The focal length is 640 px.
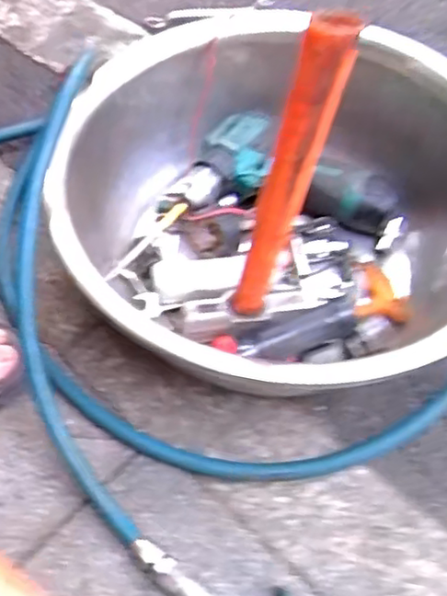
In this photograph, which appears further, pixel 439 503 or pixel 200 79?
pixel 200 79

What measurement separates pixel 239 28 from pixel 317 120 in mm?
309

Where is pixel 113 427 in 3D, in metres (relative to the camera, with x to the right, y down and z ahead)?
(-0.098, 0.114, 0.551)

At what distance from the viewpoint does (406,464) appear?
574 millimetres

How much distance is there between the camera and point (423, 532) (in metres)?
0.54

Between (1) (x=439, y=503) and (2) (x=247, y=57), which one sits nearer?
(1) (x=439, y=503)

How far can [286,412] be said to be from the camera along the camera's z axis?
0.59 metres

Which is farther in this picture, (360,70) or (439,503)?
(360,70)

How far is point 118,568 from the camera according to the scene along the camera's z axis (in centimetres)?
49.2

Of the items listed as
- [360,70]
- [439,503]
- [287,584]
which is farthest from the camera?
[360,70]

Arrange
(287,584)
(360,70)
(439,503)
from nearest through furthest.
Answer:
(287,584) < (439,503) < (360,70)

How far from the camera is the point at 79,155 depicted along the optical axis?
62.1 centimetres

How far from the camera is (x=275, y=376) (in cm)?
45.4

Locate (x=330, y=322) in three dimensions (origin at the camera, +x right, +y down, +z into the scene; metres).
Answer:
(0.094, 0.022, 0.581)

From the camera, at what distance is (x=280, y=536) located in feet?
1.72

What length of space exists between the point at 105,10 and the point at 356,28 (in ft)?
2.19

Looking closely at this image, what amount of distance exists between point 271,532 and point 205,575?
0.07 meters

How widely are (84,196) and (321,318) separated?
10.28 inches

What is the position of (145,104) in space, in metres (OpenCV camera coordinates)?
(-0.086, -0.209, 0.690)

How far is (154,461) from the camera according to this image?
0.55 m

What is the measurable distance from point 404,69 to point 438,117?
5.8 centimetres

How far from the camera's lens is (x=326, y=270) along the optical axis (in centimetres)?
66.6

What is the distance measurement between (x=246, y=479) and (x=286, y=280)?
0.21m
